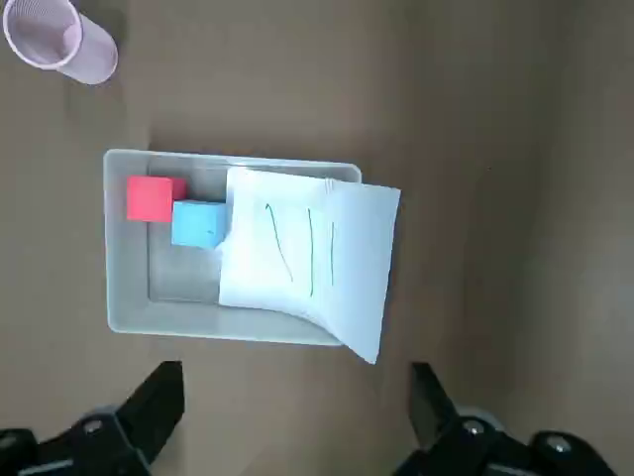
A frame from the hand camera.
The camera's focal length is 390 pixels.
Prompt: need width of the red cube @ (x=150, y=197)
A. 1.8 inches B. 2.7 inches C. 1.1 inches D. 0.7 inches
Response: B.

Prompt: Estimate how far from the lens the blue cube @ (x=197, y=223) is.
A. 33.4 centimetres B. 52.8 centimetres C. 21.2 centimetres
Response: B.

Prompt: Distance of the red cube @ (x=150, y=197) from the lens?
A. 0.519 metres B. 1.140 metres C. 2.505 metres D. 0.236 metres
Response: A.

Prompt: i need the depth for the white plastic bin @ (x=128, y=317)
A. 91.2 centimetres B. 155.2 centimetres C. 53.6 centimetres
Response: C.

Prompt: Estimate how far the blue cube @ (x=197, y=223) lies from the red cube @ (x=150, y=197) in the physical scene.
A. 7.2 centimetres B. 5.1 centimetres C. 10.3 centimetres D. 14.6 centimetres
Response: A.

